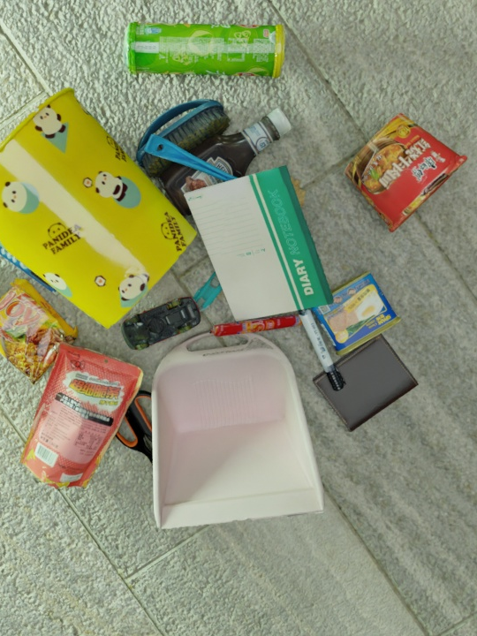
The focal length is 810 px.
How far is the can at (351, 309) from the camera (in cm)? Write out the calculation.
Opposite edges: (324, 331), (385, 296)
True span across the line of sight ≈ 10.0 cm
Span in the image = √((385 - 324)² + (331 - 296)²) = 70 px
Distance from the camera = focal length × true span / span in the image = 810 × 10.0 / 70 = 115.7 cm
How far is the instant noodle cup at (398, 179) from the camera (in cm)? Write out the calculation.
Opposite edges: (389, 230), (465, 156)
True span across the line of sight ≈ 14.4 cm
Span in the image = √((465 - 389)² + (230 - 156)²) = 106 px
Distance from the camera = focal length × true span / span in the image = 810 × 14.4 / 106 = 110.0 cm
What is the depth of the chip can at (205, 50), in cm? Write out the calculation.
Opposite edges: (126, 48), (284, 52)
True span across the line of sight ≈ 21.9 cm
Span in the image = √((284 - 126)² + (52 - 48)²) = 158 px
Distance from the camera = focal length × true span / span in the image = 810 × 21.9 / 158 = 112.3 cm
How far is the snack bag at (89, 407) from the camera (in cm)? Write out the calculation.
Opposite edges: (104, 354), (55, 487)
True span across the line of sight ≈ 20.4 cm
Span in the image = √((104 - 55)² + (487 - 354)²) = 142 px
Distance from the camera = focal length × true span / span in the image = 810 × 20.4 / 142 = 116.4 cm
